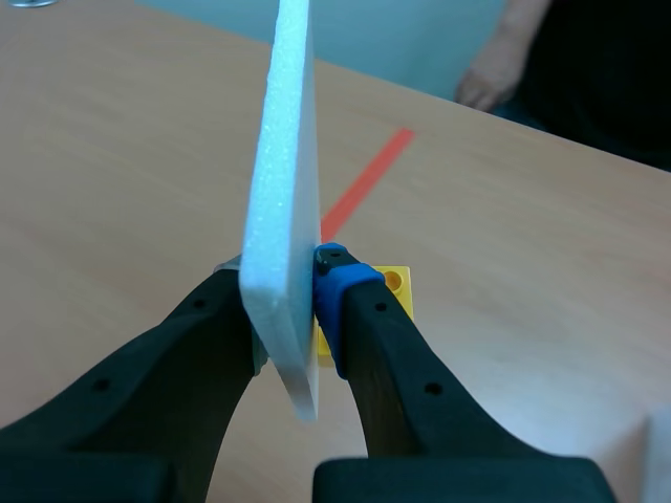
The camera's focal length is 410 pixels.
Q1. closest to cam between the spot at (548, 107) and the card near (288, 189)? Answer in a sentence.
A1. The card near (288, 189) is closer to the camera.

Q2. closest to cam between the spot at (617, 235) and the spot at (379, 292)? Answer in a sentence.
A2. The spot at (379, 292) is closer to the camera.

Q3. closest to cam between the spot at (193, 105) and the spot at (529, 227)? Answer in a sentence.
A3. The spot at (529, 227) is closer to the camera.

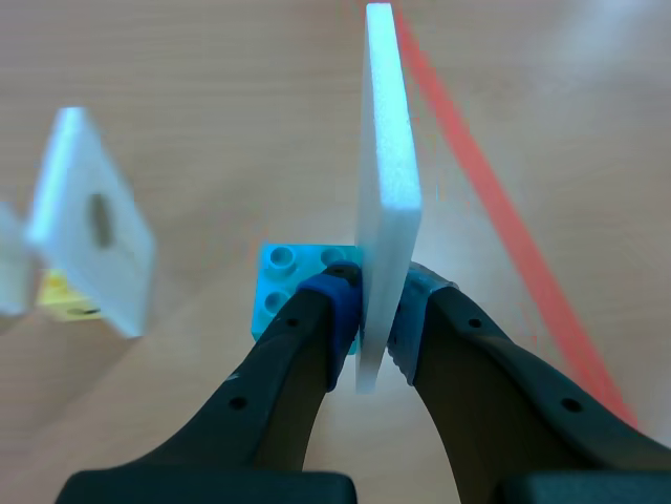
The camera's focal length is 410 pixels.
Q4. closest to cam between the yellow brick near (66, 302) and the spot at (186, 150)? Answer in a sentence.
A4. The yellow brick near (66, 302) is closer to the camera.

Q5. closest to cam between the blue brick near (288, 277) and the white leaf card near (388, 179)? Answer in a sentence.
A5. The white leaf card is closer to the camera.

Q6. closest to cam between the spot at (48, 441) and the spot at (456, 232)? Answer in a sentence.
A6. The spot at (48, 441) is closer to the camera.

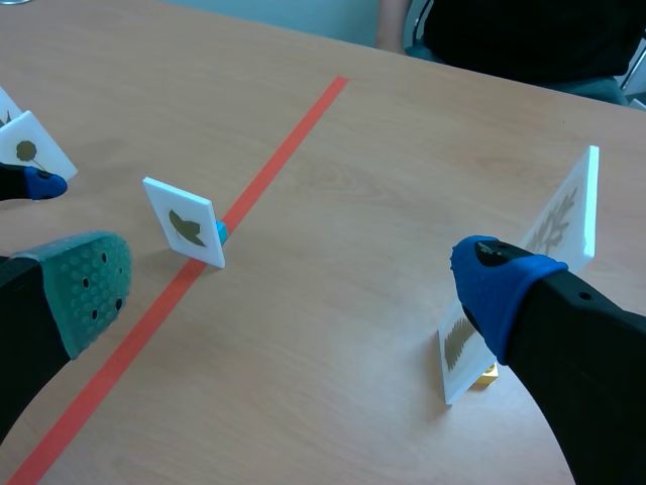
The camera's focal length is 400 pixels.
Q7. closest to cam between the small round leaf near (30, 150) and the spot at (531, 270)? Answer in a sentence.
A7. The spot at (531, 270) is closer to the camera.

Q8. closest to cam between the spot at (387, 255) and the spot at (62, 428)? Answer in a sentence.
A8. The spot at (62, 428) is closer to the camera.

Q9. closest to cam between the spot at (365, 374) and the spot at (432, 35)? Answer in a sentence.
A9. The spot at (365, 374) is closer to the camera.

